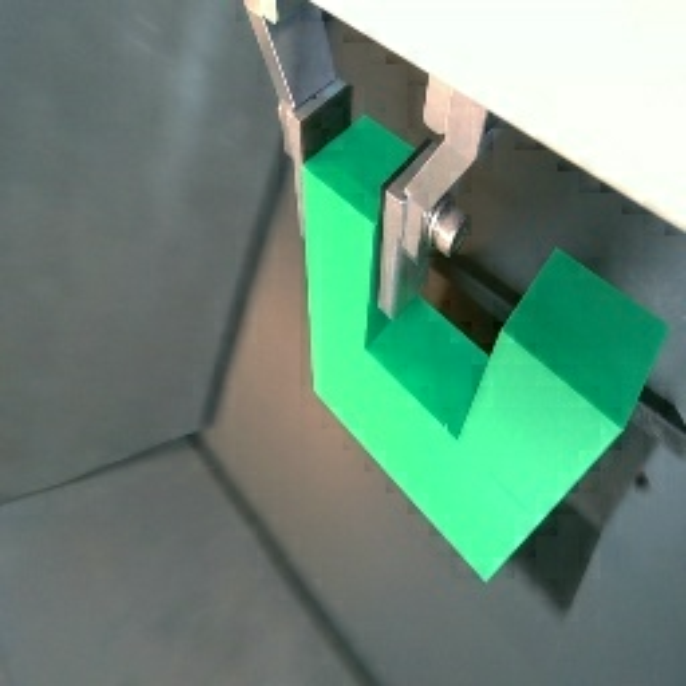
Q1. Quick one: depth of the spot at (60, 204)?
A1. 12.0 inches

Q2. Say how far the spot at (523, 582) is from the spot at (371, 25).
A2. 9.7 inches

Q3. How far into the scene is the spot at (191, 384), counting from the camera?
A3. 14.4 inches

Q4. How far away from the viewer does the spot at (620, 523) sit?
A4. 8.4 inches

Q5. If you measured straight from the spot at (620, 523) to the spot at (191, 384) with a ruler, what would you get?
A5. 12.4 inches

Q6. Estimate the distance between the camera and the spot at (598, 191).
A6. 8.2 inches

